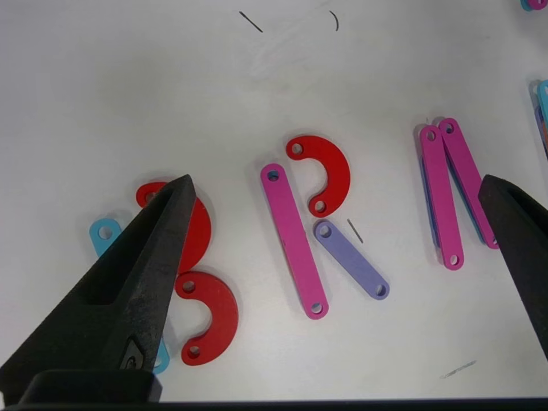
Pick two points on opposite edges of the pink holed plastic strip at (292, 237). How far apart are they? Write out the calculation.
Physical size ≈ 13.2 cm
Edge pixels: (268, 164), (319, 318)
Size in pixels = √((319 - 268)² + (318 - 164)²) = 162 px
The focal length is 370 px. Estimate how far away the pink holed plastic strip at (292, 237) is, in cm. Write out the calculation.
Distance = focal length · physical size / size in pixels = 370 · 13.2 / 162 = 30.1 cm
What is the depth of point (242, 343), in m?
0.29
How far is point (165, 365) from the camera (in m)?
0.27
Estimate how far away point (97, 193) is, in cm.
26.9
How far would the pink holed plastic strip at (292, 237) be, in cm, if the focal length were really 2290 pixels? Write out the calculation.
Distance = focal length · physical size / size in pixels = 2290 · 13.2 / 162 = 186.6 cm
